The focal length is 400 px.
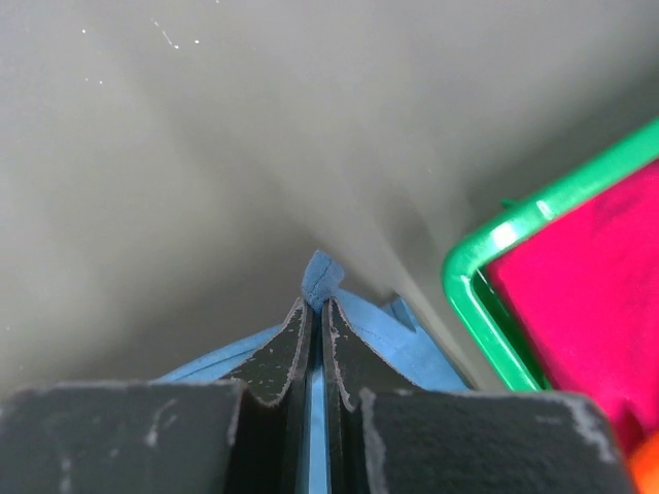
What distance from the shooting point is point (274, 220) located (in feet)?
0.770

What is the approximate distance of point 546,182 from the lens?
0.216 m

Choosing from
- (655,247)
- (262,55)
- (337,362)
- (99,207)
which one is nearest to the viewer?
(337,362)

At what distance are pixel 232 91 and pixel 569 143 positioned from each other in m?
0.185

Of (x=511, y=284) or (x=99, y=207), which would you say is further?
(x=99, y=207)

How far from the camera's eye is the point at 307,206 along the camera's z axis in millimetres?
231

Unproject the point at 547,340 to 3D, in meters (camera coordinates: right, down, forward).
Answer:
(0.094, 0.039, 0.173)

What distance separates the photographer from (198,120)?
229 mm

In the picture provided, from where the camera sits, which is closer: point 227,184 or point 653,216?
point 653,216

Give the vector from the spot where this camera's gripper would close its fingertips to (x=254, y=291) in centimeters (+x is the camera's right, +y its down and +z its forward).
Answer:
(-4.1, 0.5, 9.5)

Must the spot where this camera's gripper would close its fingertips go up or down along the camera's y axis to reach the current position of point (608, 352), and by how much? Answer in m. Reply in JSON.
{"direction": "down", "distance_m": 0.021}

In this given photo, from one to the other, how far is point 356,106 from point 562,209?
11.6cm

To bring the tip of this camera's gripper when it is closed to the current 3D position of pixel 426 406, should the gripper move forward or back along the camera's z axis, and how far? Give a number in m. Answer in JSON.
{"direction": "back", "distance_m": 0.117}

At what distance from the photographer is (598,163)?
0.508ft

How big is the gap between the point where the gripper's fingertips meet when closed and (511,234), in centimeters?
8.3

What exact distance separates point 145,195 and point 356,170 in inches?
4.97

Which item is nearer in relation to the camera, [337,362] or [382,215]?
[337,362]

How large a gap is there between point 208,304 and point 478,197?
0.170 m

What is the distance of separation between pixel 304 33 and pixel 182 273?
154mm

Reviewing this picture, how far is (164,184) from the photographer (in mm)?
237

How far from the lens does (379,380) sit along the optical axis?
77 millimetres

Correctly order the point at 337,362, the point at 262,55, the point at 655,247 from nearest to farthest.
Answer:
the point at 337,362 → the point at 655,247 → the point at 262,55

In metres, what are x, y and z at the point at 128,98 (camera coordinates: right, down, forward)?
(-0.116, -0.088, 0.230)

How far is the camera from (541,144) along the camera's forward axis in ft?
0.698

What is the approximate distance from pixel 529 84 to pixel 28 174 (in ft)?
0.965

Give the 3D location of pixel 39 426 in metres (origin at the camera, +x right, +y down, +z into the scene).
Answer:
(-0.023, 0.014, 0.031)

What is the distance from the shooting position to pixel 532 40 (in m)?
0.205
